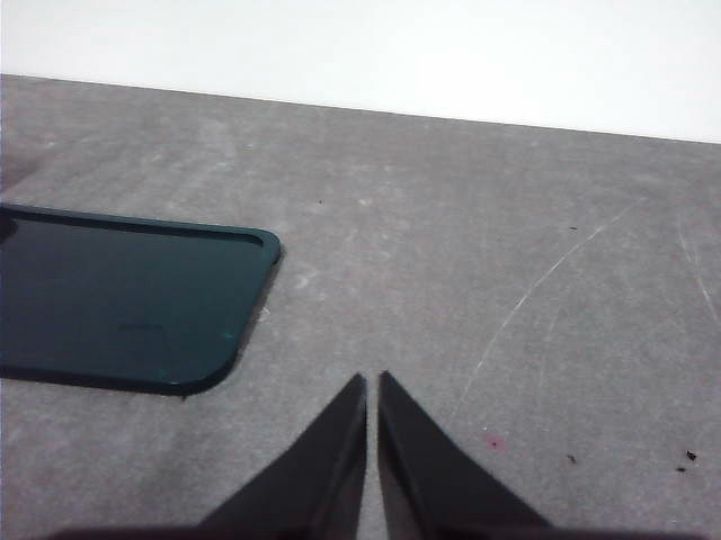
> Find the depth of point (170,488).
About 0.22 m.
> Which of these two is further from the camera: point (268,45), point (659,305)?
Point (268,45).
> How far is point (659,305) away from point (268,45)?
About 0.55 m.
